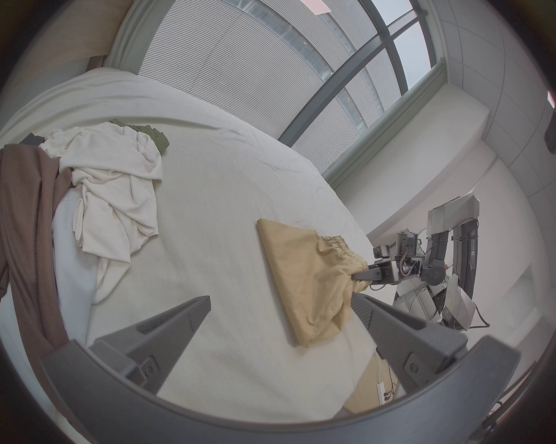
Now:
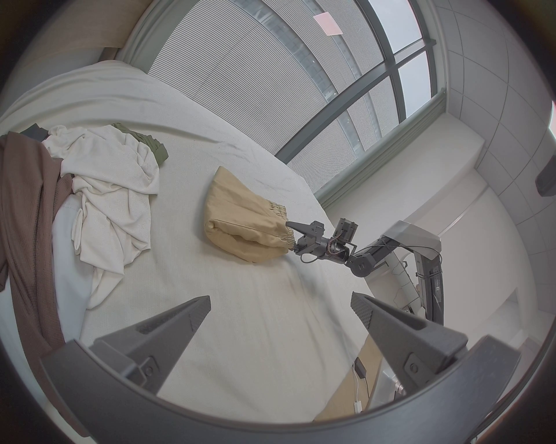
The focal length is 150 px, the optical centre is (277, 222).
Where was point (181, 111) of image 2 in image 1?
[177, 103]
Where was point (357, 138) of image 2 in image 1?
[359, 115]
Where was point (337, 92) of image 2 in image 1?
[333, 70]
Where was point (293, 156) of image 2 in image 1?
[296, 139]
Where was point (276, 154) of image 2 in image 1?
[279, 138]
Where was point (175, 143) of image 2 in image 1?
[175, 132]
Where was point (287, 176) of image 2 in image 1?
[293, 158]
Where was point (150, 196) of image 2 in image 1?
[154, 181]
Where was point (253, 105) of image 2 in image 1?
[249, 90]
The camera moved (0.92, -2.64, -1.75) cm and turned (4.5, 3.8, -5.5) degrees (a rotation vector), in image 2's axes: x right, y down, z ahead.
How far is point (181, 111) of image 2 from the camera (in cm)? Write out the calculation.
Match in image 1: (177, 103)
Lens distortion: too large to triangulate
Depth by eye ≈ 49.5 cm
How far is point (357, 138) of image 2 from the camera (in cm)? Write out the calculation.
Match in image 1: (359, 115)
Lens distortion: too large to triangulate
Depth by eye ≈ 145.7 cm
